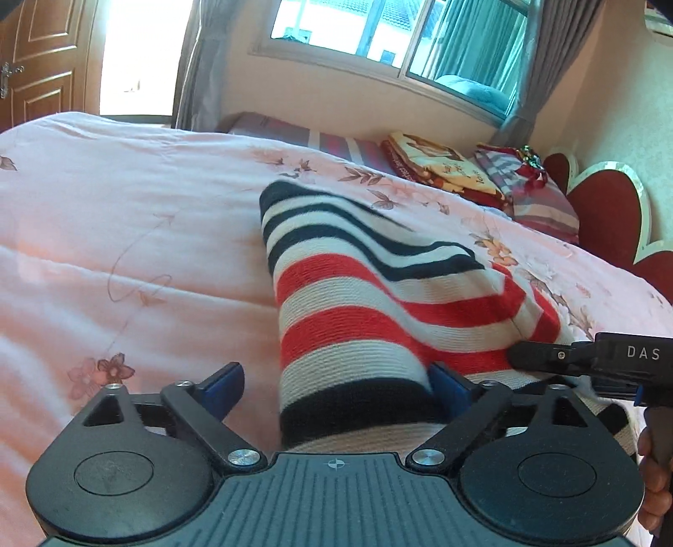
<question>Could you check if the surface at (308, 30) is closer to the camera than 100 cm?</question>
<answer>nope</answer>
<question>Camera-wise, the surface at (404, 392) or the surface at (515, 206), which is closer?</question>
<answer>the surface at (404, 392)</answer>
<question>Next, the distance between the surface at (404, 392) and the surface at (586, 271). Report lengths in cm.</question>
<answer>55.1 cm</answer>
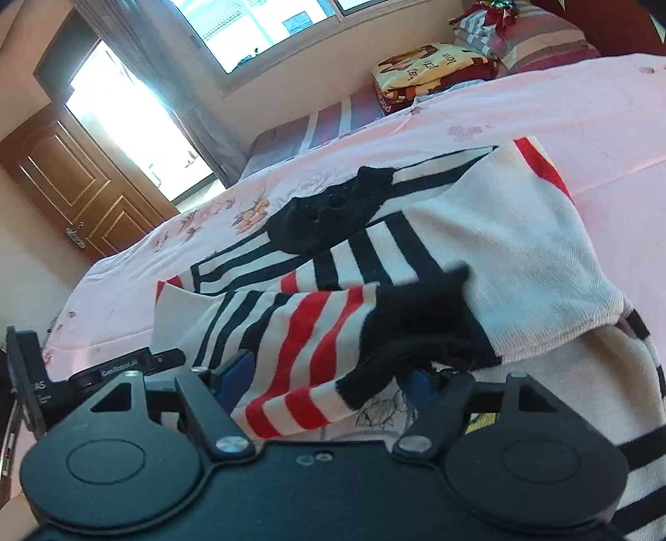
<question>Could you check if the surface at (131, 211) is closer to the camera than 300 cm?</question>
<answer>yep</answer>
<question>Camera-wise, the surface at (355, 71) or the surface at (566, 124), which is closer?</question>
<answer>the surface at (566, 124)</answer>
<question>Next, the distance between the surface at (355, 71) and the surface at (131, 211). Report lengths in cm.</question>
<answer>193.1 cm</answer>
